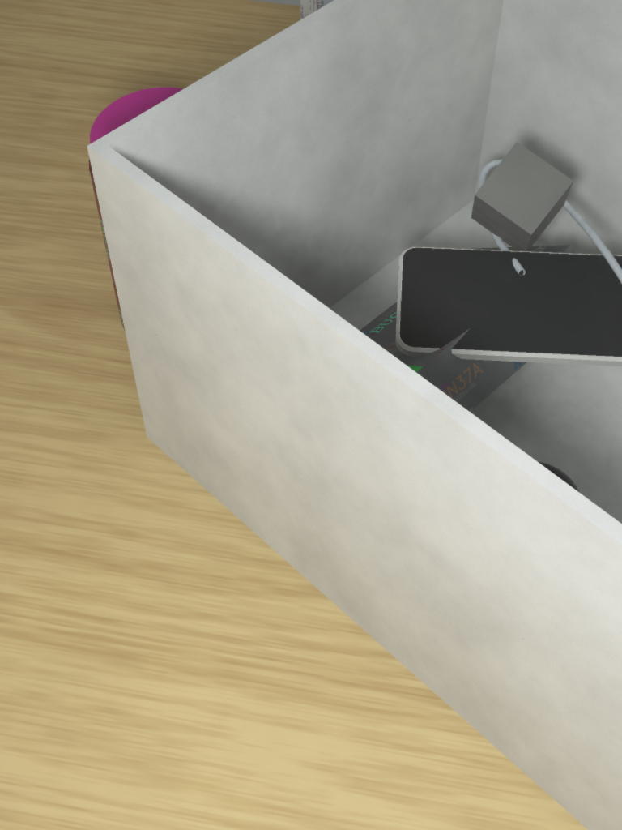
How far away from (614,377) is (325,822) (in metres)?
0.32

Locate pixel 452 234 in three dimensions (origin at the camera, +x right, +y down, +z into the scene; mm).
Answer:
(97, -123, 776)

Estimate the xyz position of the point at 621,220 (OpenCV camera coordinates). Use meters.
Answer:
(0.193, -0.121, 0.706)

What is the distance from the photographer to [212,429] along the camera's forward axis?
594 mm

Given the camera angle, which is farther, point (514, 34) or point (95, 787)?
point (514, 34)

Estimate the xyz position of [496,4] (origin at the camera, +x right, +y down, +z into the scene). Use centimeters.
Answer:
(10.9, -24.1, 66.9)

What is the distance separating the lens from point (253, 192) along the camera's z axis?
1.975 feet

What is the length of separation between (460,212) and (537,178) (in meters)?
0.17

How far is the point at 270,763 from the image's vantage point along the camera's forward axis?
1.836 ft

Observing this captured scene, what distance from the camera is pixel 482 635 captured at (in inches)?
19.68

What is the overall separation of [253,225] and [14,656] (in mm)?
262

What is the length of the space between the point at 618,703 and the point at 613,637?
0.04m

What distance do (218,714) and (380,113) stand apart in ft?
1.12

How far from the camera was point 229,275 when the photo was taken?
476 mm

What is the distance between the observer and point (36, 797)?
1.805 ft

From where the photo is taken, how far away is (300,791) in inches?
21.70

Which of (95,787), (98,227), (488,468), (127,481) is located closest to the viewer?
(488,468)

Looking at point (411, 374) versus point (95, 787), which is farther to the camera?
point (95, 787)

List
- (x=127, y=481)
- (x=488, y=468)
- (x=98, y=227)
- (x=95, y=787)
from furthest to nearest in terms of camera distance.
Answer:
(x=98, y=227) > (x=127, y=481) > (x=95, y=787) > (x=488, y=468)

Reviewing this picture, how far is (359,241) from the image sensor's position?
0.71 m

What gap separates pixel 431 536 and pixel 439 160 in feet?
1.08

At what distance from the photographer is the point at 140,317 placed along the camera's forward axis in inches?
22.65

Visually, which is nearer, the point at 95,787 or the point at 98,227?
the point at 95,787
